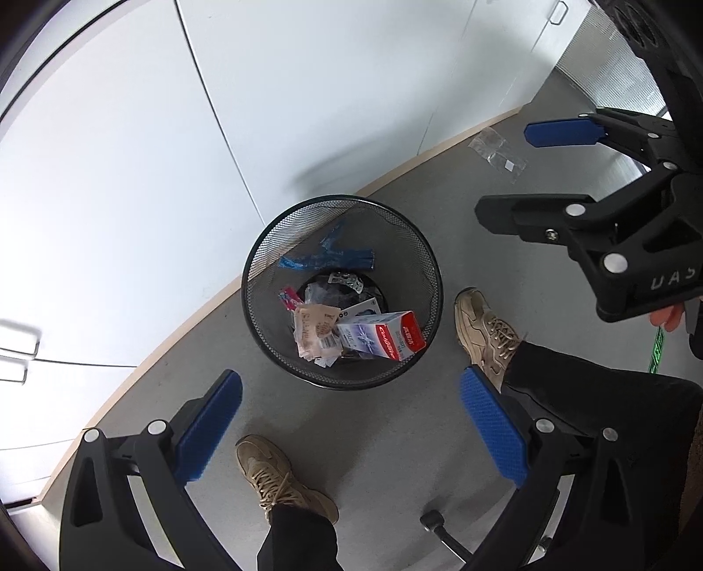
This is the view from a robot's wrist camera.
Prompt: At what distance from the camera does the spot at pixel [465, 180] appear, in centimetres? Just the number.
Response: 67

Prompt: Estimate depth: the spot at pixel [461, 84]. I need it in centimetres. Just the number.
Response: 41

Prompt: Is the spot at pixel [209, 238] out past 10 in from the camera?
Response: yes

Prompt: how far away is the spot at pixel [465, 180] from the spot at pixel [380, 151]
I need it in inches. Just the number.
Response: 13

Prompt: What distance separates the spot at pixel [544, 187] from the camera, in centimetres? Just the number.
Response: 70

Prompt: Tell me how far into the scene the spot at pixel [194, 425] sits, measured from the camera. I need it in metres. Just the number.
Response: 0.07

